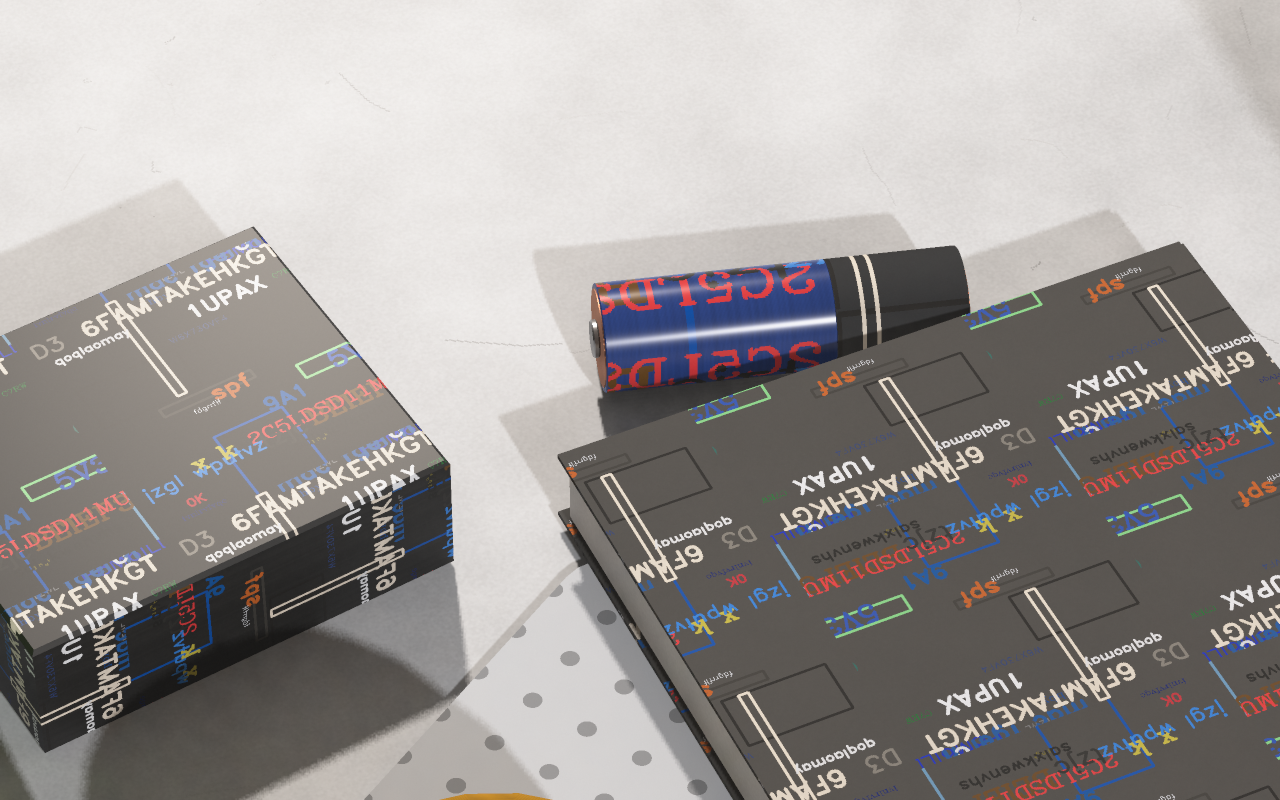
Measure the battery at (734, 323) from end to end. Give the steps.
Physical size ~ 7.2 cm
Edge pixels: (590, 339), (969, 298)
Apparent size = sqrt((969 - 590)**2 + (339 - 298)**2) = 381 px
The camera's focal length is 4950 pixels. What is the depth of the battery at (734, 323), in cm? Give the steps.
Distance from the camera = focal length * physical size / apparent size = 4950 * 7.2 / 381 = 93.5 cm
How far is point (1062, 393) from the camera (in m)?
0.916
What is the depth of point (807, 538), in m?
0.891
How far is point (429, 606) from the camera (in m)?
0.905
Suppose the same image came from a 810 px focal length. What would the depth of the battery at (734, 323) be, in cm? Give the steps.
Distance from the camera = focal length * physical size / apparent size = 810 * 7.2 / 381 = 15.3 cm
